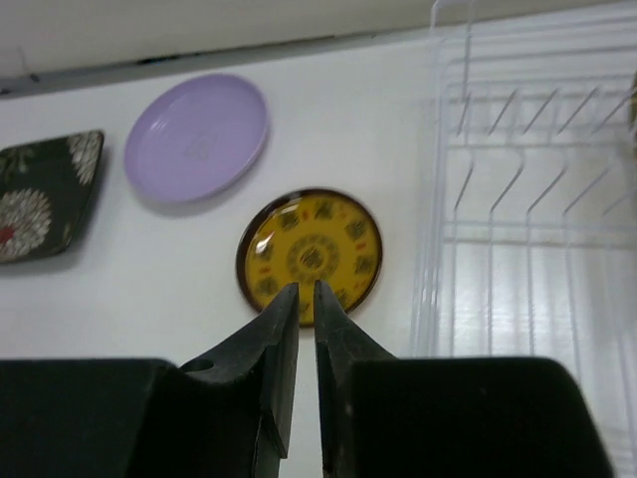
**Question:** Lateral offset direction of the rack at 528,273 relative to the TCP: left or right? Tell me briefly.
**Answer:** The rack at 528,273 lies to the gripper's right.

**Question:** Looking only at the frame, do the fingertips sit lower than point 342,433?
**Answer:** No.

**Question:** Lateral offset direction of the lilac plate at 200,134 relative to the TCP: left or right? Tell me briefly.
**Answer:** The lilac plate at 200,134 lies to the gripper's left.

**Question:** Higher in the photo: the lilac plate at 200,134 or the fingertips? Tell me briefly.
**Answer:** In the photo, the lilac plate at 200,134 appears higher than the fingertips.

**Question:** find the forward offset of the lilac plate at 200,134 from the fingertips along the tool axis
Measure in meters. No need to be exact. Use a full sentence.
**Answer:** The lilac plate at 200,134 lies ahead of the gripper tips, along the gripper axis, by 0.35 meters.

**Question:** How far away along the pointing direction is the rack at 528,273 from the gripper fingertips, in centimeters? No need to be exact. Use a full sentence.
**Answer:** Looking down the gripper's axis, the fingertips are behind the rack at 528,273 by 12 centimeters.

